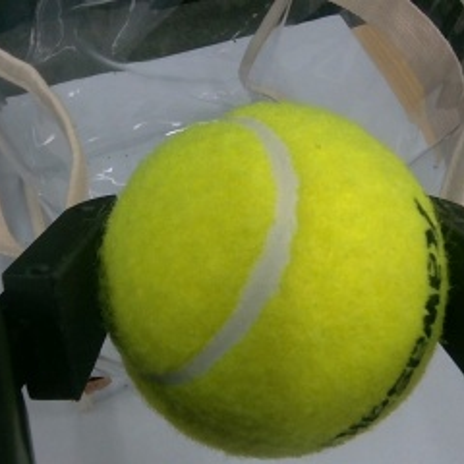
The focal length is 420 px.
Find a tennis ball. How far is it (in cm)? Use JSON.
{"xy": [275, 279], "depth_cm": 6.2}
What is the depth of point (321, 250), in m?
0.064
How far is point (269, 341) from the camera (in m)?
0.063
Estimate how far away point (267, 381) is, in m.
0.064
